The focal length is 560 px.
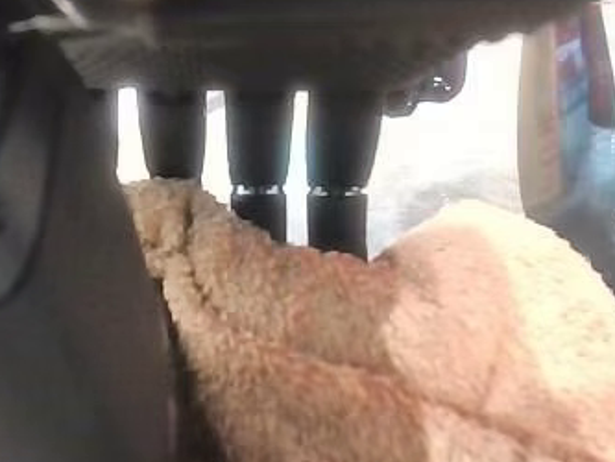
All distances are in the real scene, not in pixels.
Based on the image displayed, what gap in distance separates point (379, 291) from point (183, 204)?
37 mm

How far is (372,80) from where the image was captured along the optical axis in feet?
0.262

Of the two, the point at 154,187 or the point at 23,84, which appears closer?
the point at 23,84

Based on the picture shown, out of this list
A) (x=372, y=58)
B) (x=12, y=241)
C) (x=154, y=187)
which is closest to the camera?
(x=12, y=241)

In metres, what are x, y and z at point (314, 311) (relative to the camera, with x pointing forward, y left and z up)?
(0.089, -0.001, -0.013)

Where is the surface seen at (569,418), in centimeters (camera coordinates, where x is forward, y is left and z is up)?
(9.1, -3.9, -2.8)

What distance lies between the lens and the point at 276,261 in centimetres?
9.2

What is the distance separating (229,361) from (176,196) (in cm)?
3.3

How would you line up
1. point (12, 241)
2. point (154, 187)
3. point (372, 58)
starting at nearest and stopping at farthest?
point (12, 241) < point (372, 58) < point (154, 187)

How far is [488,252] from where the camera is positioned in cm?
10.3

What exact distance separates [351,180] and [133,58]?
0.083 meters

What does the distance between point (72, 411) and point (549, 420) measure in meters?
0.070

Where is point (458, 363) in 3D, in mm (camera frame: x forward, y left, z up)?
(90, -23, -20)

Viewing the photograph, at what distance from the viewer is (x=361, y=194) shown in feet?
0.475

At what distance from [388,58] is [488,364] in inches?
1.99

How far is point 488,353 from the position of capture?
0.305 feet

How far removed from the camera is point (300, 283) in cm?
9.0

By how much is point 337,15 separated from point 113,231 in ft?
0.109

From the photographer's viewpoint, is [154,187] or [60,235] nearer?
[60,235]

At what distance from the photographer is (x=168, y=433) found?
7.6cm

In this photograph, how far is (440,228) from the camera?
106 mm

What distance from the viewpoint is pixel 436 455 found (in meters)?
0.084
